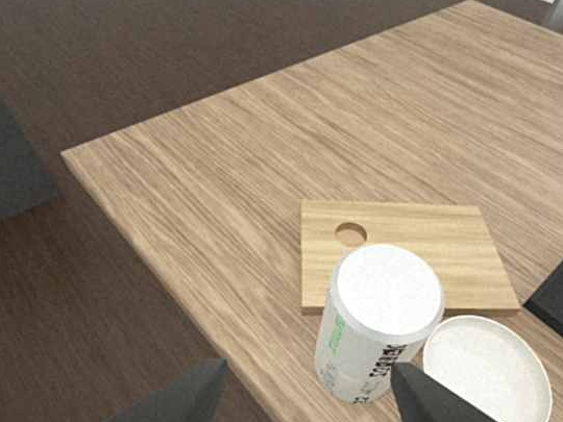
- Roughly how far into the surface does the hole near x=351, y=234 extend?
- Approx. 0.012 m
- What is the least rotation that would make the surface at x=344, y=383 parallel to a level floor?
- Approx. 90°
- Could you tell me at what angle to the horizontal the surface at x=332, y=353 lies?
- Approx. 90°
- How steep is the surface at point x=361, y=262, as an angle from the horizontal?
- Approx. 0°
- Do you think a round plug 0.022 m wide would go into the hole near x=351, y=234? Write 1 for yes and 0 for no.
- 1
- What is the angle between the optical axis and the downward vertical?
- Approx. 43°
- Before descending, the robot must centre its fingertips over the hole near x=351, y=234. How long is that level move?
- Approx. 0.191 m
